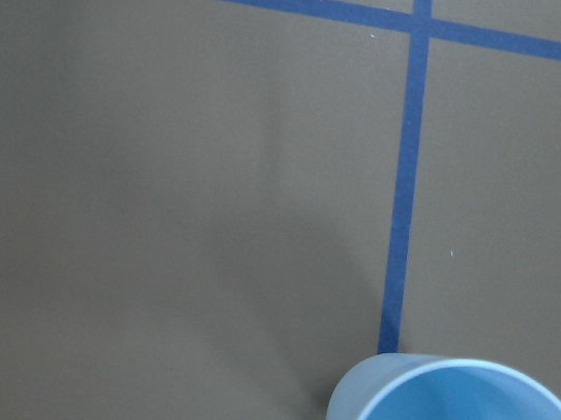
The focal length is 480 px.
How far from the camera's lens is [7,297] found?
8.10 inches

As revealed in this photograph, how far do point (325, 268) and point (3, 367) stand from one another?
144mm

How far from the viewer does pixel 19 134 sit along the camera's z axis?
0.685 ft

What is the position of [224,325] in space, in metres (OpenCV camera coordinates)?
(-0.025, 0.052, 0.216)

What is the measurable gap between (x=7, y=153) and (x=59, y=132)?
0.023m

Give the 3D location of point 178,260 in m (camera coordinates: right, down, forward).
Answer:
(-0.046, 0.022, 0.215)

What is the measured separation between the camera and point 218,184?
0.714 feet

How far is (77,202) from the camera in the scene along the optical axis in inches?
8.29

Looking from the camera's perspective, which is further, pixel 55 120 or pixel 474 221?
pixel 474 221

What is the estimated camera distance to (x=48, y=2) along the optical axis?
212mm

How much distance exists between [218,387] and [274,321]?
38 mm

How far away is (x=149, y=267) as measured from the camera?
0.213 meters

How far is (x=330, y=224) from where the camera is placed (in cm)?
22.3

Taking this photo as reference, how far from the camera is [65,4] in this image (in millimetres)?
213

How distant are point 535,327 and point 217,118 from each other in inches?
7.33

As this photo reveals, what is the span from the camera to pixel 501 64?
0.776 ft

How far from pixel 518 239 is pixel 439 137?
6.5 cm

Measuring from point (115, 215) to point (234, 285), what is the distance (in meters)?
0.061

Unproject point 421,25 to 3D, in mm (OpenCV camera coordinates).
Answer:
(69, -91, 232)

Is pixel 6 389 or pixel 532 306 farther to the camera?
pixel 532 306

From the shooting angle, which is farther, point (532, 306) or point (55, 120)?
point (532, 306)
